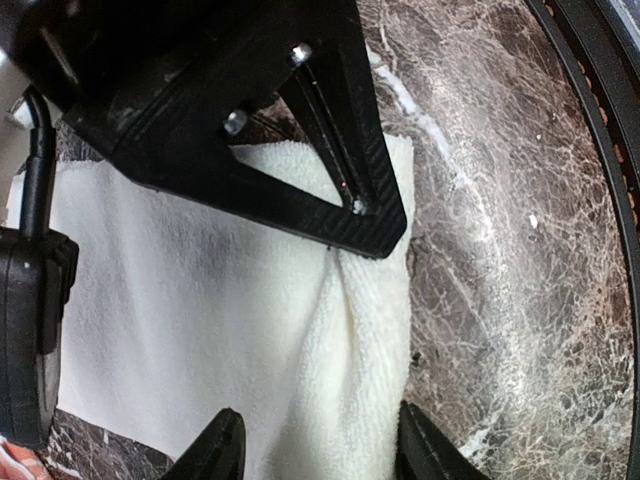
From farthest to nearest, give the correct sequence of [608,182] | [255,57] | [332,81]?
[608,182]
[332,81]
[255,57]

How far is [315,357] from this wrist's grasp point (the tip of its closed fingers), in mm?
21

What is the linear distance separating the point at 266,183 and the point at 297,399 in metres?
0.08

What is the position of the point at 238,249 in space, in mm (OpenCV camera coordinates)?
(-25, 3, 118)

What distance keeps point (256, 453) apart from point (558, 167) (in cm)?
16.5

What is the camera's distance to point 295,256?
0.11 metres

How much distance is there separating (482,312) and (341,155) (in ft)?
0.24

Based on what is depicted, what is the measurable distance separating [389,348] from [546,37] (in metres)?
0.15

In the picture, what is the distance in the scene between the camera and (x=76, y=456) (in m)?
0.14

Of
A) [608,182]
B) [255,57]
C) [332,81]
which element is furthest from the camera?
[608,182]

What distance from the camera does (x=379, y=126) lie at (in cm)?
8.6

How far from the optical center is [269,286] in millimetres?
115

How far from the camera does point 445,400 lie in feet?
0.37

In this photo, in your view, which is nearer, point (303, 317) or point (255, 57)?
point (255, 57)

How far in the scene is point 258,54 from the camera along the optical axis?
5.7 cm

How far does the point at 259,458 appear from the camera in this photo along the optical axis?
118 mm

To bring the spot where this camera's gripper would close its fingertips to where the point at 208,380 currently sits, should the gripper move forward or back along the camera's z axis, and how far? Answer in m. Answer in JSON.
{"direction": "forward", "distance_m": 0.030}

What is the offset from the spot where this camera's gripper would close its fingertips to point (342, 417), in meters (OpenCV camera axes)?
(0.007, -0.002, 0.000)

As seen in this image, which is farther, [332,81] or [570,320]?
[570,320]

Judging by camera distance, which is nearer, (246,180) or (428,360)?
(246,180)

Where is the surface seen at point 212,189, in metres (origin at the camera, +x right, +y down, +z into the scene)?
(-0.019, -0.010, 0.062)

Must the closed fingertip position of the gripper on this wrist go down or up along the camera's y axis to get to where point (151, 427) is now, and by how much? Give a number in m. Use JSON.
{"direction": "down", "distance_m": 0.032}

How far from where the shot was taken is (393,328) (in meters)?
0.09

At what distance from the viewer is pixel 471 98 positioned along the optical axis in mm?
116

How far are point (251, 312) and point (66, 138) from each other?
0.15 metres

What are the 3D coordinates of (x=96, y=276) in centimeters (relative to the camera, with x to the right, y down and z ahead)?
(-9.6, 1.6, 13.2)

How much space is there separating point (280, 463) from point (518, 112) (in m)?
0.17
